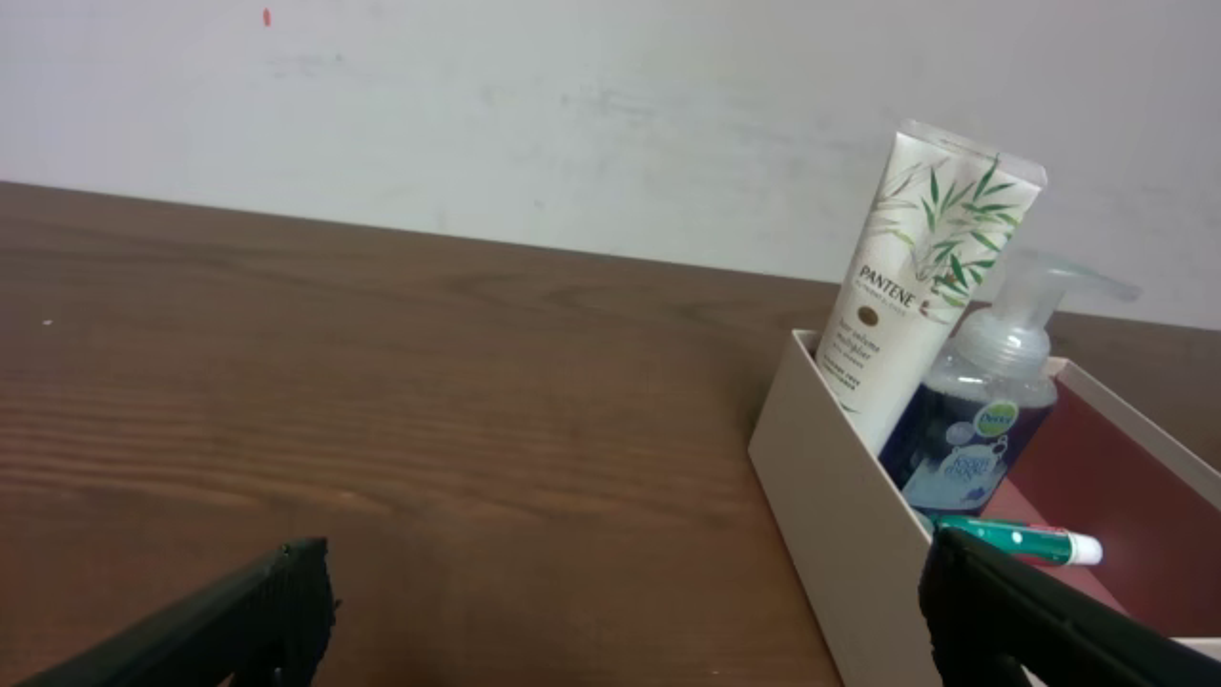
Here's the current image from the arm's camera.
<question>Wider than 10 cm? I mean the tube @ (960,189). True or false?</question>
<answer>false</answer>
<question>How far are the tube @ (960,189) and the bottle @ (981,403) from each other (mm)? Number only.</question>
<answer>119</answer>
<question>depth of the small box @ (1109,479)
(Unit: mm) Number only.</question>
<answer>348</answer>
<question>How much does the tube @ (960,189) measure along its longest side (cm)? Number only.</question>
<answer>13</answer>
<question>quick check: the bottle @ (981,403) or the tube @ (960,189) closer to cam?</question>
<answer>tube</answer>
